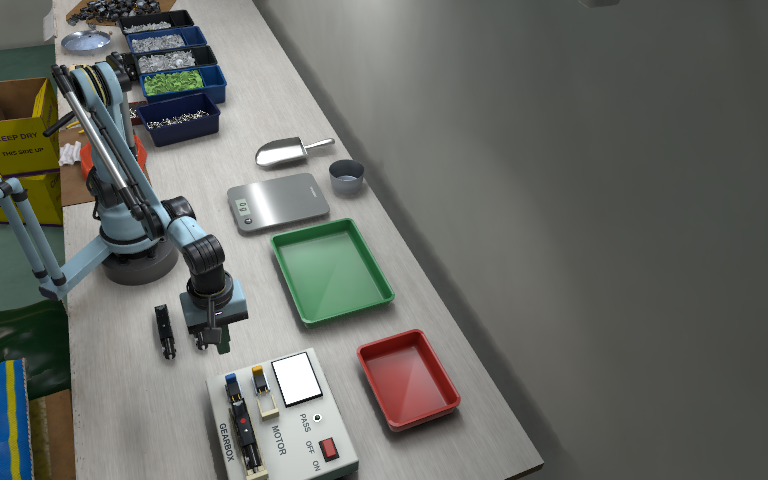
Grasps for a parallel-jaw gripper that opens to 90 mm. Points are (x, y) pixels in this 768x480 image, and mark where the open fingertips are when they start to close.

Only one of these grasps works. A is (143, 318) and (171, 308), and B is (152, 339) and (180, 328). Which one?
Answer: B

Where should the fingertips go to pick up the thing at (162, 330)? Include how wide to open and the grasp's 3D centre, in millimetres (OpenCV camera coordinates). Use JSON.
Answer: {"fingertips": [[154, 337], [178, 331]], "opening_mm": 44, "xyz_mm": [-420, 182, 1139]}

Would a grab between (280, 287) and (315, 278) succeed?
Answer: Yes

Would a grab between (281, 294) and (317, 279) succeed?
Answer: Yes

